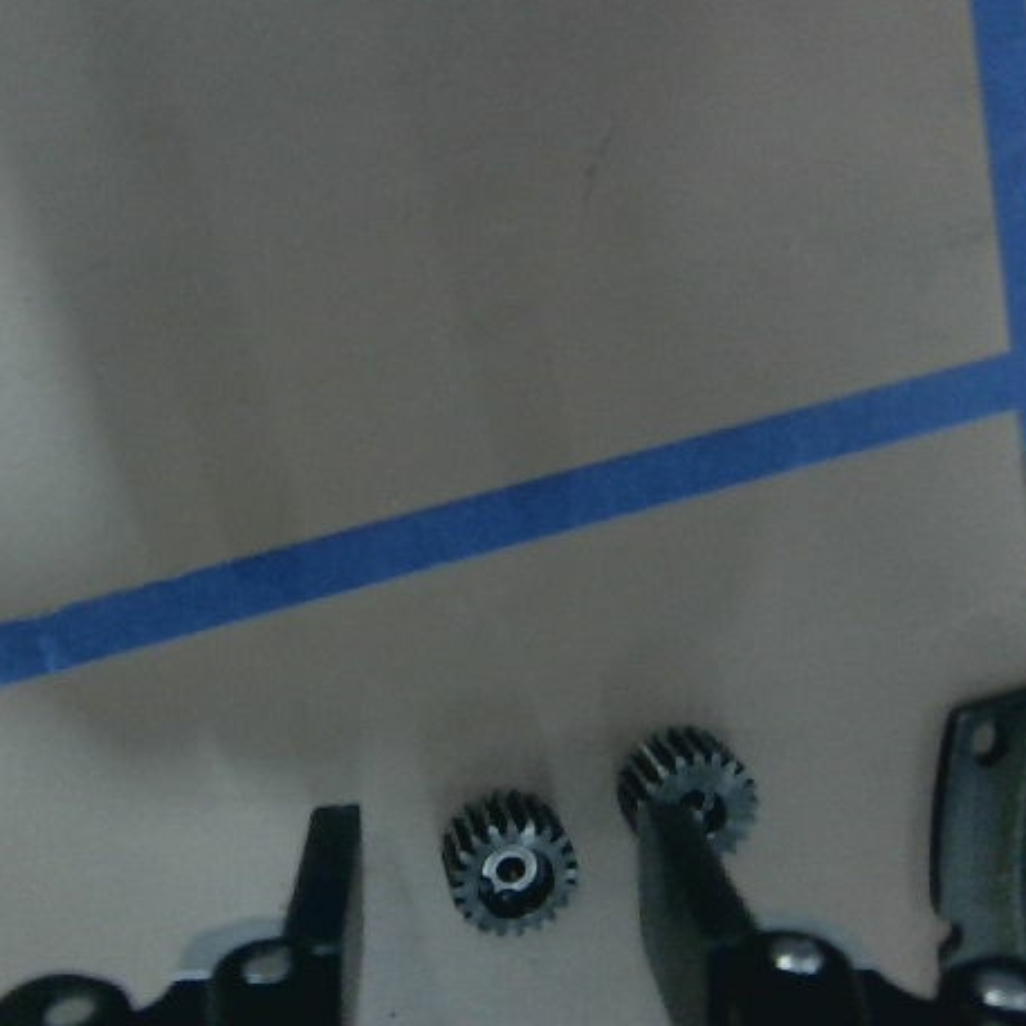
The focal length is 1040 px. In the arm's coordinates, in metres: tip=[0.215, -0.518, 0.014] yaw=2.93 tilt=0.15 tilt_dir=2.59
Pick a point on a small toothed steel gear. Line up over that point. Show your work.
Small toothed steel gear: pixel (510, 863)
Spot straight below the gripper: (481, 818)
Offset right in the image ~ 0.006 m
Offset up in the image ~ -0.009 m
Image right, in the arm's axes = (cos(yaw), sin(yaw)) = (cos(2.93), sin(2.93)) = (-0.978, 0.210)
Image up, in the arm's axes = (-sin(yaw), cos(yaw)) = (-0.210, -0.978)
Move = offset right * image right + offset up * image up = 0.006 * (-0.978, 0.210) + (-0.009) * (-0.210, -0.978) = (-0.004, 0.010) m
Target = tip + move = (0.215, -0.518) + (-0.004, 0.010) = (0.211, -0.508) m
Distance to move = sqrt((-0.004)**2 + 0.010**2) = 0.011 m
Lined up before the move (within 0.02 m)? 0.011 < 0.02, so yes
